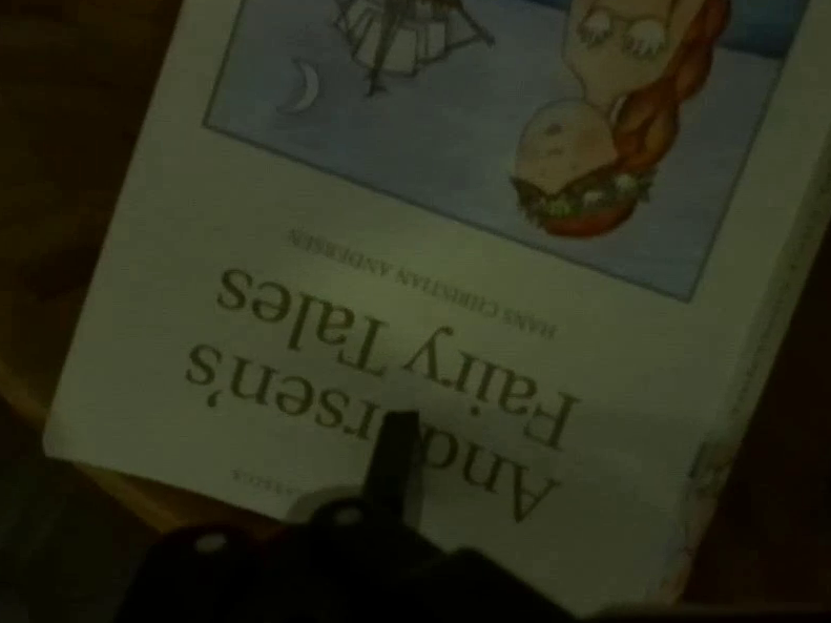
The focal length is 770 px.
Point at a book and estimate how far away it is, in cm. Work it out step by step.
Position in the image: (494, 158)
Edges: (152, 104), (796, 297)
Span in the image = √((796 - 152)² + (297 - 104)²) = 672 px
Real span ≈ 13.3 cm
Depth = focal length × real span / span in the image = 770 × 13.3 / 672 = 15.2 cm
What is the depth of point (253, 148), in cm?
15.4
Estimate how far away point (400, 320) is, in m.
0.153
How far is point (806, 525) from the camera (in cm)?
18.7
